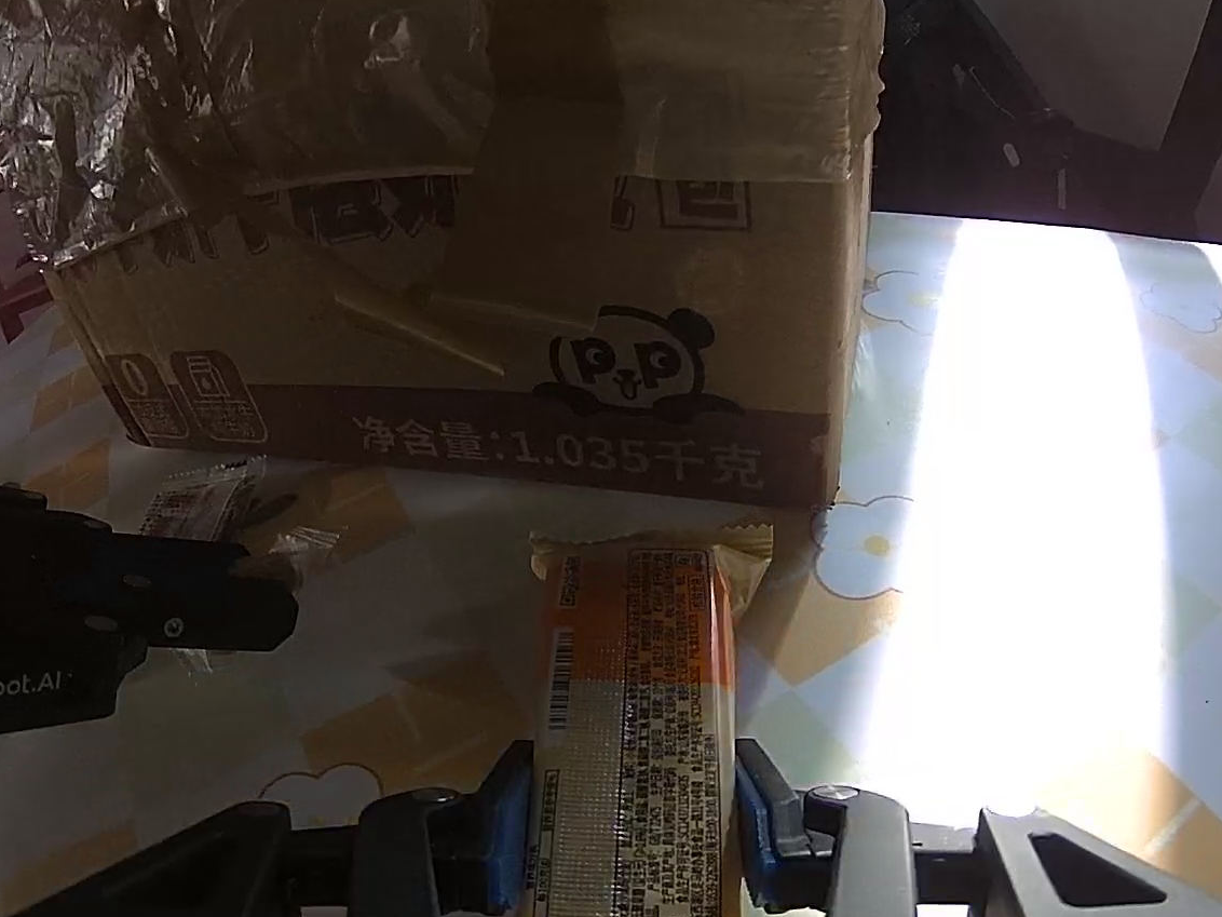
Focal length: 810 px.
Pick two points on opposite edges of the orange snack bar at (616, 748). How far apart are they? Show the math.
Real span ≈ 3.1 cm
Endpoints: (536, 745), (732, 753)
Span in the image = √((732 − 536)² + (753 − 745)²) = 196 px
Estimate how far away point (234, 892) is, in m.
0.069
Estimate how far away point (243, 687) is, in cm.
20.7
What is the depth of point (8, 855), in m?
0.172
